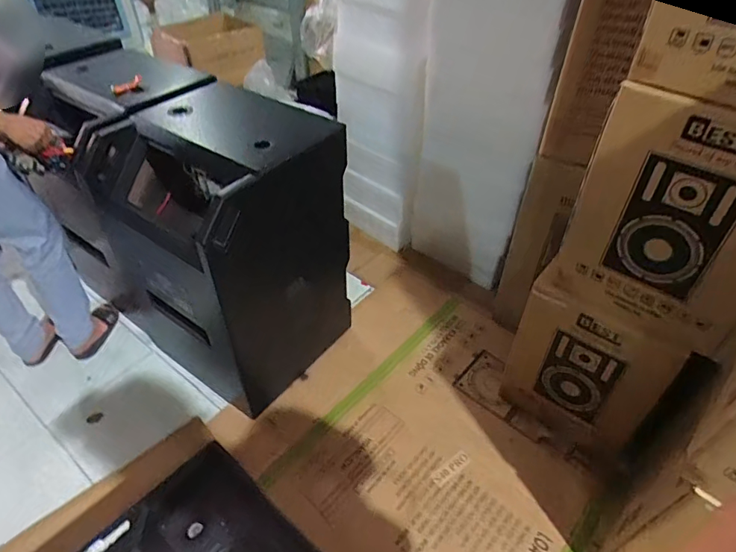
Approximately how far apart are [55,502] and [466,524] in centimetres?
118.1

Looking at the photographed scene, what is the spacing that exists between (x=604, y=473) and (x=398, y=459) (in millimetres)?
623

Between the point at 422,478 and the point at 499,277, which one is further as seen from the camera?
the point at 499,277

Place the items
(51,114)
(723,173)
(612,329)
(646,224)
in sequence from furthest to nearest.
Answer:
(51,114) > (612,329) > (646,224) > (723,173)

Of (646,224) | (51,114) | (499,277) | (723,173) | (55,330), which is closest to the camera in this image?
(723,173)

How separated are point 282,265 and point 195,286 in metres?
0.237

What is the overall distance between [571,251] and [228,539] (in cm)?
102.5

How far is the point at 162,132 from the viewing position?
1.304 meters

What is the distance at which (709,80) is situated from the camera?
856 mm

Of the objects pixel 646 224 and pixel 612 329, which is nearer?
pixel 646 224

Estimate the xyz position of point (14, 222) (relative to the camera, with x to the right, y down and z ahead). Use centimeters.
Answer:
(-101.5, -15.3, 138.9)

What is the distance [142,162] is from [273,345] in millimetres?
644

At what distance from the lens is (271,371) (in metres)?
1.563

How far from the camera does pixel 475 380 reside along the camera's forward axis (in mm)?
1716

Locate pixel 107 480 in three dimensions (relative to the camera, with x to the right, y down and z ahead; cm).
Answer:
(-73.2, 57.7, 136.2)

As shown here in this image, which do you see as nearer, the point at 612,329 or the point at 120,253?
the point at 612,329

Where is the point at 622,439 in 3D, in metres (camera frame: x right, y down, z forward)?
(0.737, 0.475, 1.402)

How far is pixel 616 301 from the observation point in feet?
3.847

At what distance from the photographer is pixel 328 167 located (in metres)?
1.278

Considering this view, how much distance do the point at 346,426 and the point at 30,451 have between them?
984mm

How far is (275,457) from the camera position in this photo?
150.7cm

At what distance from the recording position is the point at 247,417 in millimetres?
1604

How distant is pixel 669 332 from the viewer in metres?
1.156
